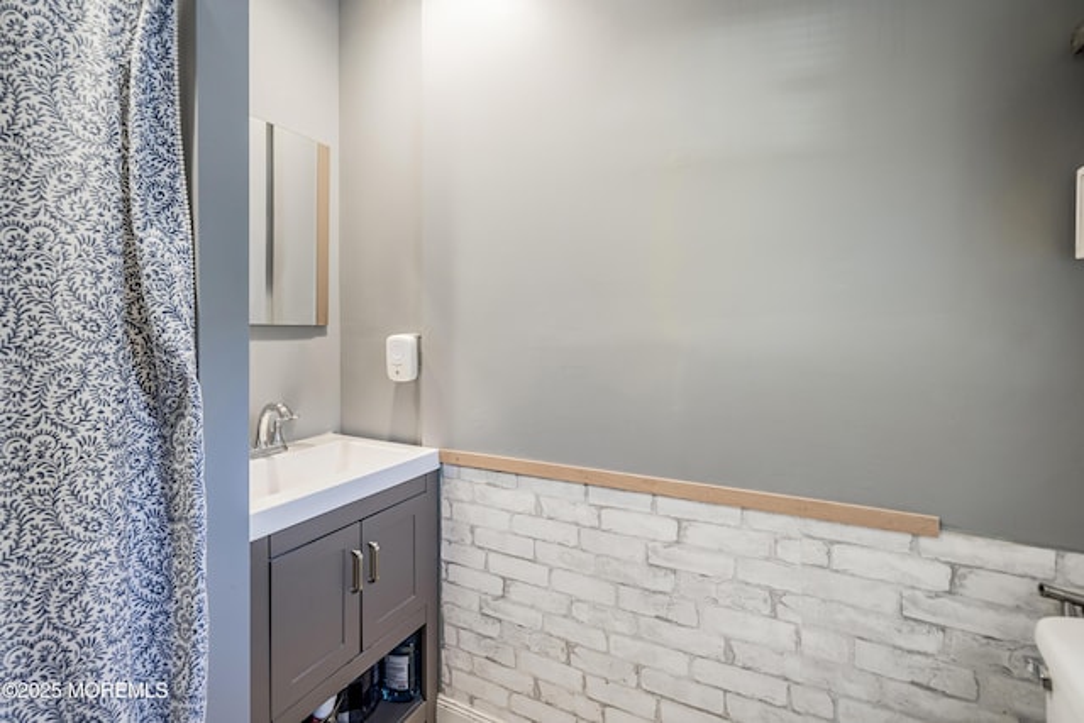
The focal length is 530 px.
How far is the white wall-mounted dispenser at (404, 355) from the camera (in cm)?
191.9
